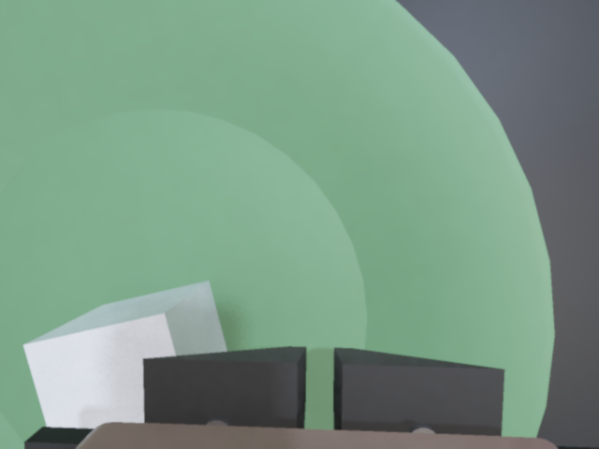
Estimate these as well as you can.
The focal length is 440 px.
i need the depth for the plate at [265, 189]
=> approx. 14.7 centimeters
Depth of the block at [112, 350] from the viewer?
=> approx. 11.3 centimeters
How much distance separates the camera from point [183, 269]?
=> approx. 15.1 centimeters
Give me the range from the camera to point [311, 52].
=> approx. 13.3 centimeters
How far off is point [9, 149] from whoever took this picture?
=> approx. 15.1 centimeters
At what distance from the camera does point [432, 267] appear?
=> approx. 13.8 centimeters
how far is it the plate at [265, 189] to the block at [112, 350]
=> approx. 6.7 centimeters
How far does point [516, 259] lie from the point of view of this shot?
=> approx. 12.8 centimeters
